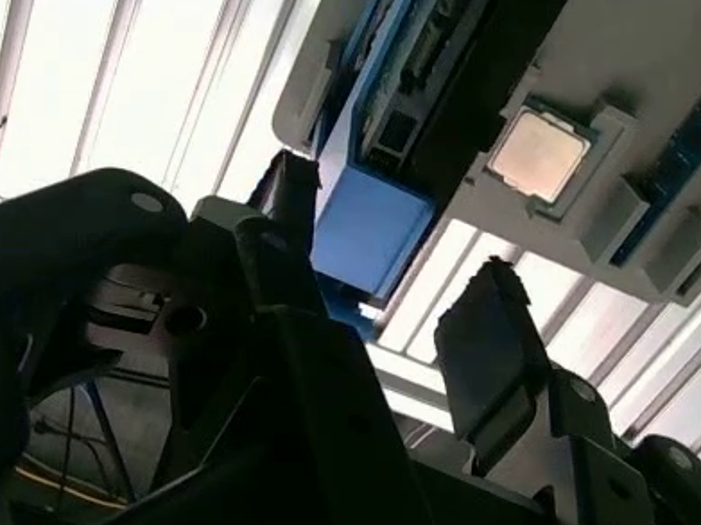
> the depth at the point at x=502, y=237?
The point at x=502, y=237 sits about 0.328 meters away.
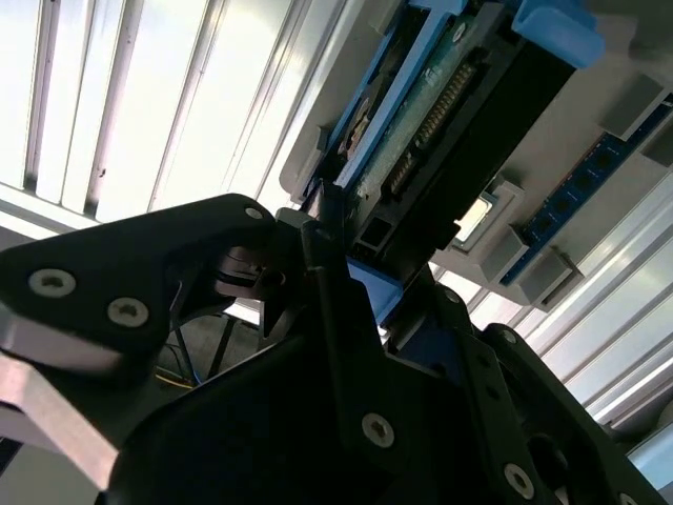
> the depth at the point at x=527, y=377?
The point at x=527, y=377 sits about 0.106 meters away.
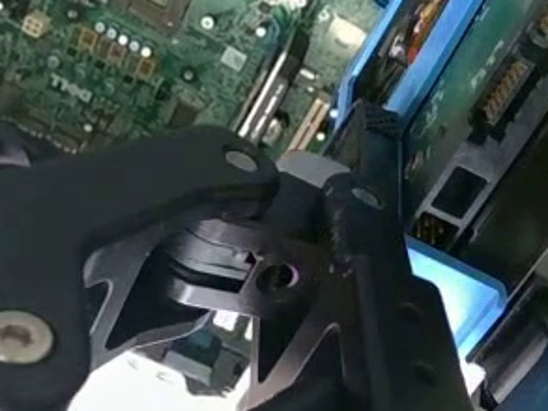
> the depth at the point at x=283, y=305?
The point at x=283, y=305 sits about 0.109 meters away.
